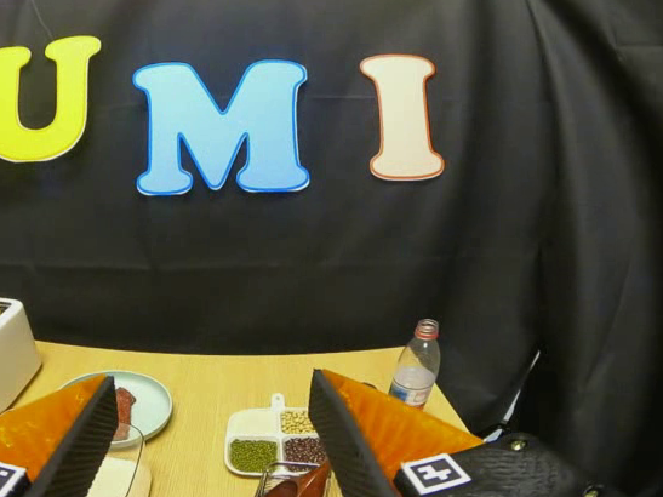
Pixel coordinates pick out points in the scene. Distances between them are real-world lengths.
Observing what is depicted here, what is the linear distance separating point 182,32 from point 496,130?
0.712 m

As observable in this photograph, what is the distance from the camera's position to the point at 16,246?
62.3cm

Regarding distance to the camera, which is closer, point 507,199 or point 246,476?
point 246,476

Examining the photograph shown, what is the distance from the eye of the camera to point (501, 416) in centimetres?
86.8

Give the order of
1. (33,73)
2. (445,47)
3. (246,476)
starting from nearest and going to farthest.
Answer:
(246,476) → (33,73) → (445,47)

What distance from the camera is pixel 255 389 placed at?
0.615 metres

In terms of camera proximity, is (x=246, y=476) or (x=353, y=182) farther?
(x=353, y=182)

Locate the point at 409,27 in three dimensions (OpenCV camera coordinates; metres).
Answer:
(0.214, -0.539, 0.737)

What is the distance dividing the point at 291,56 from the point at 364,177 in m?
0.313

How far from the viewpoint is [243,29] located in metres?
0.654

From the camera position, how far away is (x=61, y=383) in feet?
1.703

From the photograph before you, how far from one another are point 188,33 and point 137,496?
2.887 feet

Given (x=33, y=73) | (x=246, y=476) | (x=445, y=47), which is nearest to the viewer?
(x=246, y=476)

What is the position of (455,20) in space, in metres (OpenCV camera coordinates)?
(0.345, -0.583, 0.752)

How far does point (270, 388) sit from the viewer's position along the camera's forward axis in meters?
0.624

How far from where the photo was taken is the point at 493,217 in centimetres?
82.1

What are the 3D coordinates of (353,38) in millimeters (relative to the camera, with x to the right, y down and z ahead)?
(77, -489, 714)

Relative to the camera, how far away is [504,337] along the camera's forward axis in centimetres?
84.3

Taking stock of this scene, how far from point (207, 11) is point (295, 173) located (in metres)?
0.425

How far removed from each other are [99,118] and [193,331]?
21.14 inches

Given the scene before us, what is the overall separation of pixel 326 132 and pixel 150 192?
371mm

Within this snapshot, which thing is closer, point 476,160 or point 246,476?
point 246,476

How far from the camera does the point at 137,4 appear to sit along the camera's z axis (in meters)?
0.576
